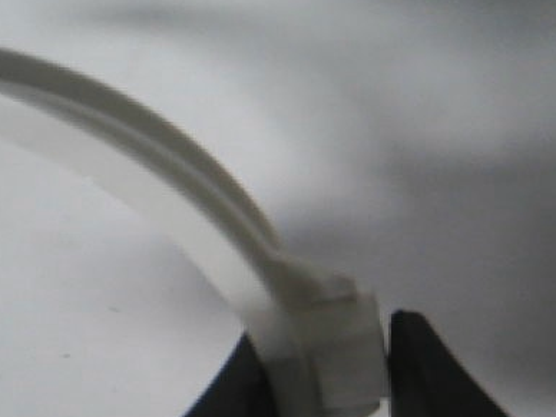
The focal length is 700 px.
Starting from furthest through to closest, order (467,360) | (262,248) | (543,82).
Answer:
(467,360), (543,82), (262,248)

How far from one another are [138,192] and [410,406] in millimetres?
43

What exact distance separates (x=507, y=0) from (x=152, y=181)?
93 mm

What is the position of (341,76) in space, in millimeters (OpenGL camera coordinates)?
(14, 29, -155)

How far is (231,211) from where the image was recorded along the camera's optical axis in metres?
0.095

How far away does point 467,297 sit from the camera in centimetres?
16.5

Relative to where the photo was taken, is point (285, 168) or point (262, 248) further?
point (285, 168)

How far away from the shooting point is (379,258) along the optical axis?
166 mm

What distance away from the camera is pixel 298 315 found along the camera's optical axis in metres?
0.098

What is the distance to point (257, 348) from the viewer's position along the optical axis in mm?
95

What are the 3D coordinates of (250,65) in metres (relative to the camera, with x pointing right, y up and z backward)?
(-0.006, 0.032, -0.158)

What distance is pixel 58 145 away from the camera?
0.089 meters

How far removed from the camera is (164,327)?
18.2 centimetres

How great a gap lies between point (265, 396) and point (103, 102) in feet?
0.144

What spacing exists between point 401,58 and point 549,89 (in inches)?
1.28

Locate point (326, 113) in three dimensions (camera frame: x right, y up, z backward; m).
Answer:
(0.011, 0.021, -0.158)

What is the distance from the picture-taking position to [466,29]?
14.7 centimetres

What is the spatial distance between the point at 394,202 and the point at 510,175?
0.027 meters

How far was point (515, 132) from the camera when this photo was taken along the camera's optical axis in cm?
15.2

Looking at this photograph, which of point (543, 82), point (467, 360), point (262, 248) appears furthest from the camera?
point (467, 360)

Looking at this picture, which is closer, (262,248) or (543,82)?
(262,248)

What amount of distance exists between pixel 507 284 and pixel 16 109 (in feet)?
0.384

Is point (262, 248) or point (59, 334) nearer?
point (262, 248)
